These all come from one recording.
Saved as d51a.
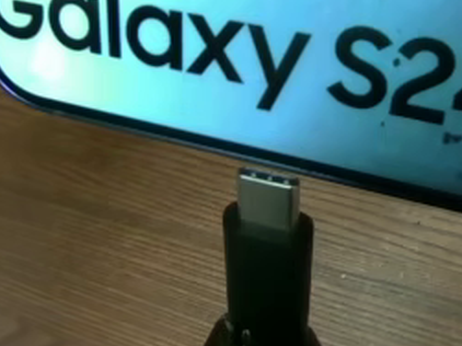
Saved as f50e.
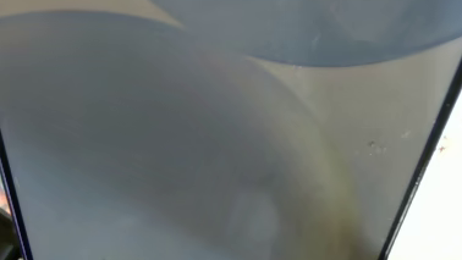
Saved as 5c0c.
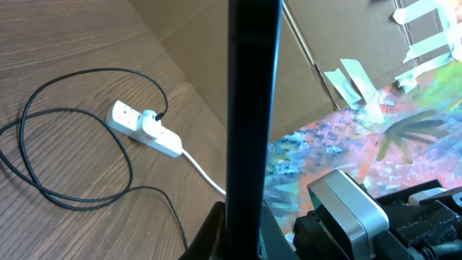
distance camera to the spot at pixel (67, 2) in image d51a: 66 mm.
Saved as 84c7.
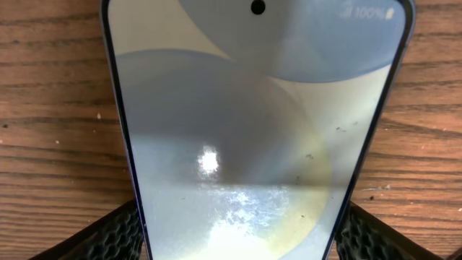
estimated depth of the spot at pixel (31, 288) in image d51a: 422 mm.
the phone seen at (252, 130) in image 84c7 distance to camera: 70 mm.
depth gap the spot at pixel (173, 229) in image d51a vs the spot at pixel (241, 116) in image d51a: 324 mm.
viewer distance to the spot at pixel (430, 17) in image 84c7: 63 mm.
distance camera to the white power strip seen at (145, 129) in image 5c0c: 497 mm.
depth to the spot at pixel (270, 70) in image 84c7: 62 mm.
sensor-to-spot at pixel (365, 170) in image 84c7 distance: 87 mm.
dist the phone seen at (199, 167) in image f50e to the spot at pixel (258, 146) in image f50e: 11 mm.
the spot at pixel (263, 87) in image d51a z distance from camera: 62 mm.
